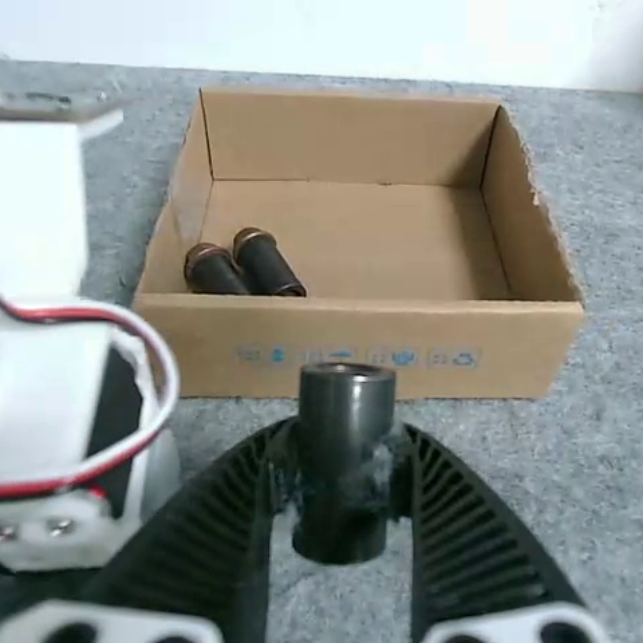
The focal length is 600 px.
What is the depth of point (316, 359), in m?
0.214
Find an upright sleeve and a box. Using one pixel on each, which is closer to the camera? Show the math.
Upright sleeve: at (347, 401), depth ≈ 11.3 cm
Box: at (359, 350), depth ≈ 21.1 cm
Comparison: 11.3 < 21.1
Closer: upright sleeve
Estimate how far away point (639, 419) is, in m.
0.240
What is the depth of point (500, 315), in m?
0.202
